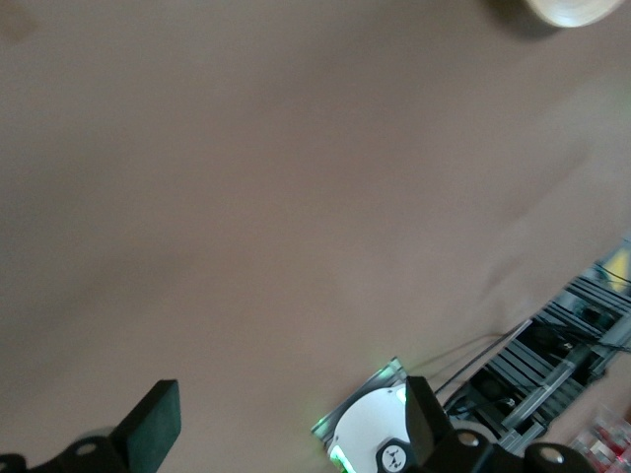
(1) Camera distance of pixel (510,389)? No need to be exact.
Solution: 88 centimeters
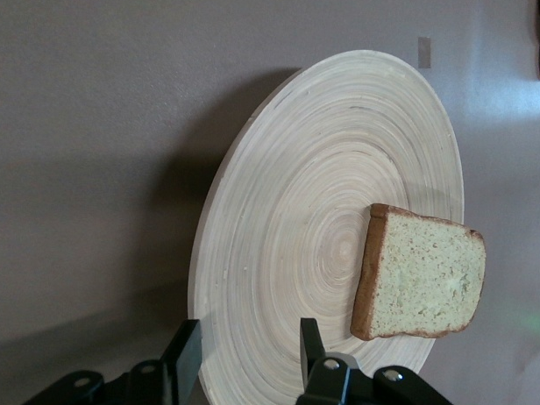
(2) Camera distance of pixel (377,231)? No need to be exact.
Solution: 27 centimeters
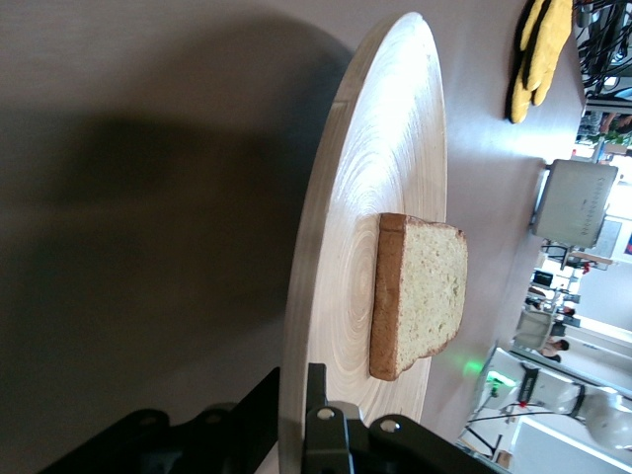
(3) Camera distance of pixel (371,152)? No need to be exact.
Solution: 21 centimeters
